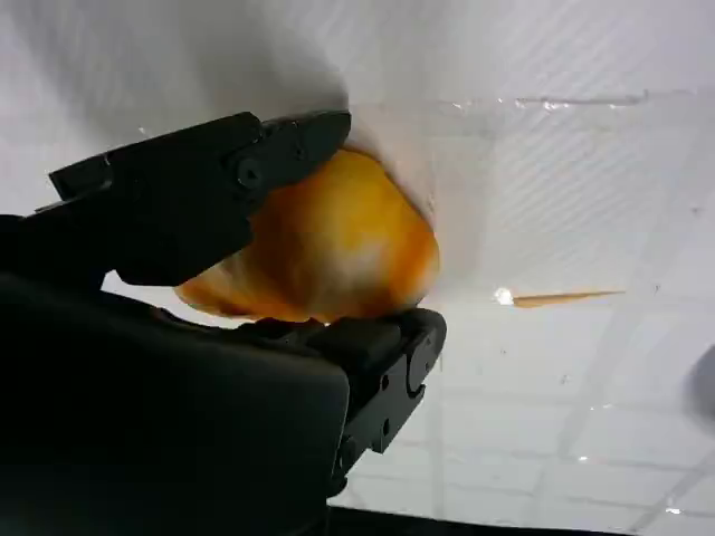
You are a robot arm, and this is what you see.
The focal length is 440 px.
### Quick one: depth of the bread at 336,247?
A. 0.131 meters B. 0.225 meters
A.

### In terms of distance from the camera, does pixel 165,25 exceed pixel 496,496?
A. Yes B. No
B.

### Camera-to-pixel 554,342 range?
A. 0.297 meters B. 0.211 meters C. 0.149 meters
B.

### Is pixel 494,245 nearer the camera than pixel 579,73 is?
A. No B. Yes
A.

